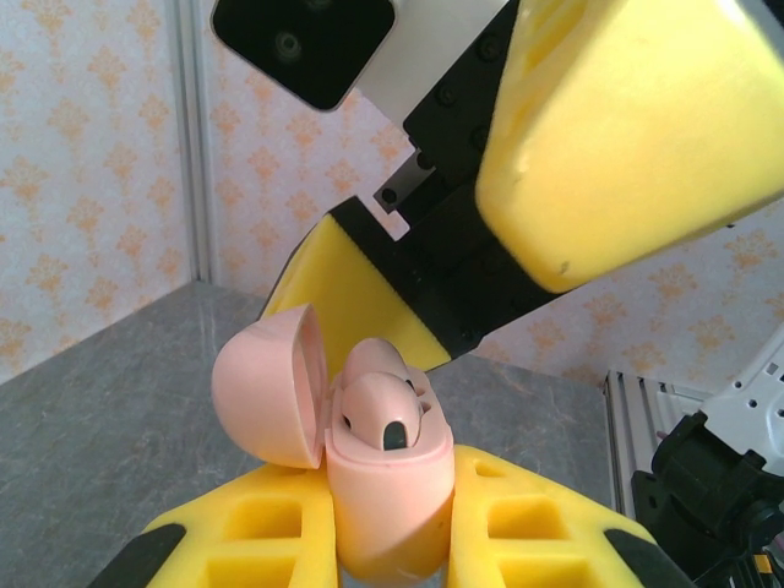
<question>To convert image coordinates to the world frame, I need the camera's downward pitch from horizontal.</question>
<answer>approx. 26°</answer>
